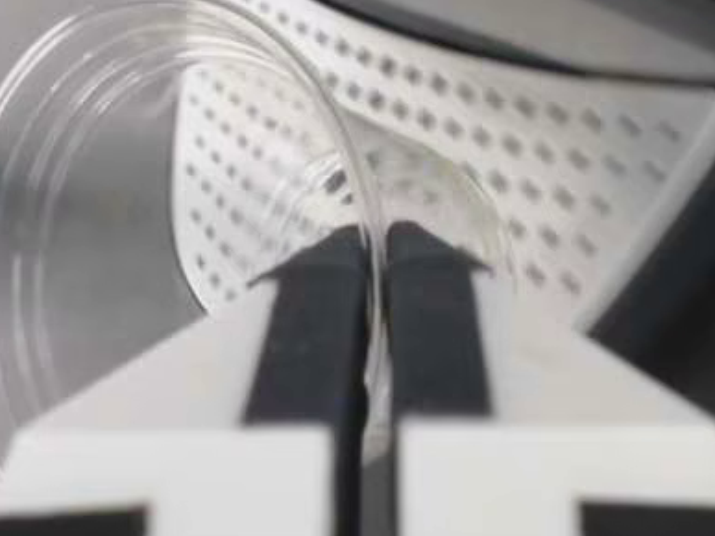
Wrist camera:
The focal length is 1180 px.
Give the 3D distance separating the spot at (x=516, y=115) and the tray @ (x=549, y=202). 2.3 cm.
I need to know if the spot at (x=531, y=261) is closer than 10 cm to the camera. No.
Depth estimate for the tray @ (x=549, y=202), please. 25.2 cm.
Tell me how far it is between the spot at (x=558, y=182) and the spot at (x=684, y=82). 3.4 cm.
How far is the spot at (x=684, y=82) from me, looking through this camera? 23.3 cm.
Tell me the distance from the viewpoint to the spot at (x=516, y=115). 26.1 cm.
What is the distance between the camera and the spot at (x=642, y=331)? 24.4 cm.
